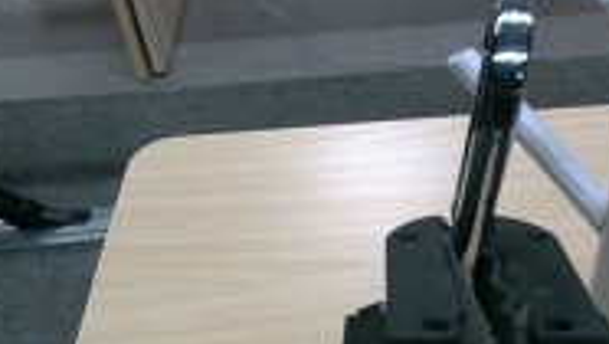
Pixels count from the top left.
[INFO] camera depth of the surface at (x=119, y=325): 327 mm
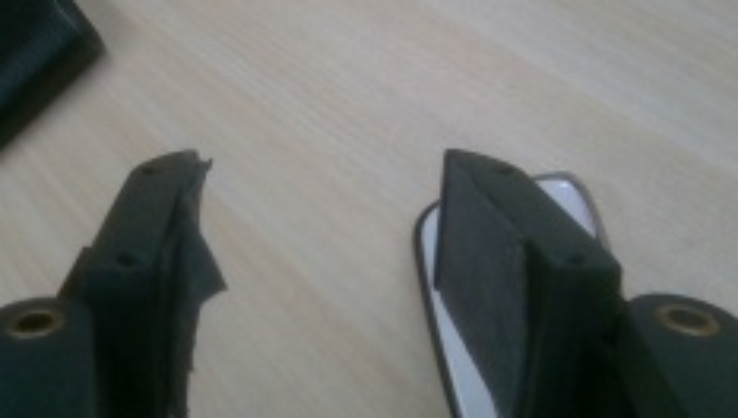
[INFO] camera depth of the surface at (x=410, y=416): 166 mm
